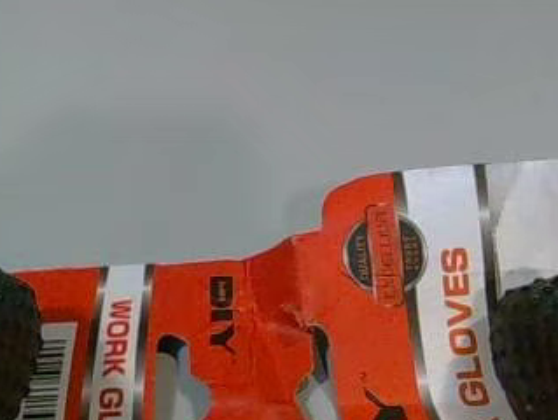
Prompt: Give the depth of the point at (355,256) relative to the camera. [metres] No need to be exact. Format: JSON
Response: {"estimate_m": 0.11}

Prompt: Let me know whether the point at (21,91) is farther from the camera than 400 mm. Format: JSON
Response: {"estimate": false}

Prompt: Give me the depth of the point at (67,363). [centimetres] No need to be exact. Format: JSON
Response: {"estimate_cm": 10}

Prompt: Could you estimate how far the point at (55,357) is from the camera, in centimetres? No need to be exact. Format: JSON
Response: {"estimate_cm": 10}

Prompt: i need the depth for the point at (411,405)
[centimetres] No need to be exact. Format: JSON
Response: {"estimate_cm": 10}

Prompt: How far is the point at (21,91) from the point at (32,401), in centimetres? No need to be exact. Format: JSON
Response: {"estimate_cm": 8}

